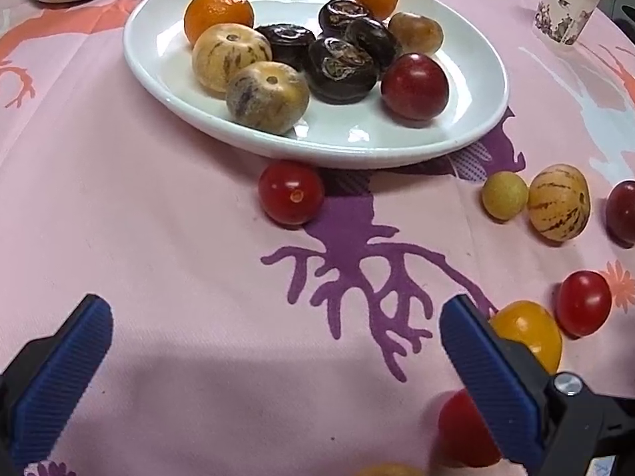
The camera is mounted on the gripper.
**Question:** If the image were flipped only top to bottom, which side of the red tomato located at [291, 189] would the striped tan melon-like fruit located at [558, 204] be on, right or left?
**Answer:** Right.

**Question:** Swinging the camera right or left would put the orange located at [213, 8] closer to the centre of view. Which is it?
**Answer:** Left.

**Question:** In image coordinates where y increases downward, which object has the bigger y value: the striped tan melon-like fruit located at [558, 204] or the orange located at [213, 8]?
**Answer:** The striped tan melon-like fruit.

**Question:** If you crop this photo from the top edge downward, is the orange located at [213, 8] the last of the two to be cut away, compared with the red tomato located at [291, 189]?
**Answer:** No.

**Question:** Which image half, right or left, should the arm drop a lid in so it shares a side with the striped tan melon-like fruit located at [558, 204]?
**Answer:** Right.

